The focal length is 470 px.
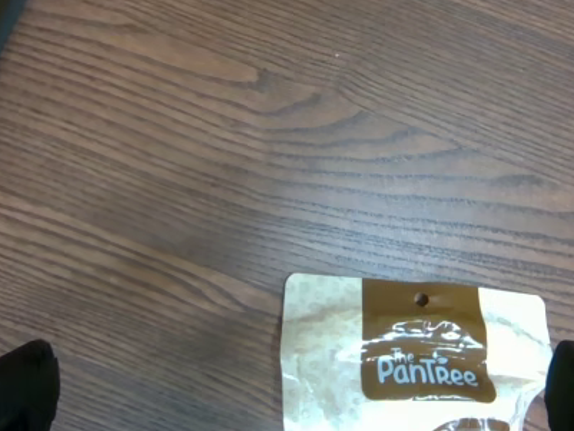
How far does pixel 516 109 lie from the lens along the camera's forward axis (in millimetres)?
287

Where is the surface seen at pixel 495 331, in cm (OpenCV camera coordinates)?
(11.7, 6.5, 25.8)

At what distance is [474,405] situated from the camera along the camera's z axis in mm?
237

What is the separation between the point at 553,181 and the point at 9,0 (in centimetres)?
33.7

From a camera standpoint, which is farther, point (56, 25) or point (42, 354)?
point (56, 25)

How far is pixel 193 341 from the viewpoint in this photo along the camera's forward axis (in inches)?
10.46

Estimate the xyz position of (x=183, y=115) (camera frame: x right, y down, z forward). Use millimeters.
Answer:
(-61, -60, 277)

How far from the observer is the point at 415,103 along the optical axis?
284 mm

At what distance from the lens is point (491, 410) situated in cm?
23.8

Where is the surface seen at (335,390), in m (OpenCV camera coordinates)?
(0.026, 0.091, 0.245)

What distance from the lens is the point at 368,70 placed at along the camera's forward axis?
28.5 cm

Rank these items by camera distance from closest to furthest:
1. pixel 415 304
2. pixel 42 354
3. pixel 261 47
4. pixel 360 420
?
pixel 42 354
pixel 360 420
pixel 415 304
pixel 261 47

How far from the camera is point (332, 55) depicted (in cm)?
28.5

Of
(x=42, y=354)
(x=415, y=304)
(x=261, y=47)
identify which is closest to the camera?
(x=42, y=354)

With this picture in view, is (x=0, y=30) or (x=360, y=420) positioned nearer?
(x=360, y=420)

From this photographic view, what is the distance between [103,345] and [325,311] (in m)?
0.126

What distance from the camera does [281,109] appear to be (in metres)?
0.280

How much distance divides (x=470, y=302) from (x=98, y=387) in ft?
0.704

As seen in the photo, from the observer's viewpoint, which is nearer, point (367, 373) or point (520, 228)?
point (367, 373)

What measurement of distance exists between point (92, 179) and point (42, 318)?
8.3 centimetres

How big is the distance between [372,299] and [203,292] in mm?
96

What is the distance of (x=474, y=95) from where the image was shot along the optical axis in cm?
28.7

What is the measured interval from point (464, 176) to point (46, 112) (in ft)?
0.831
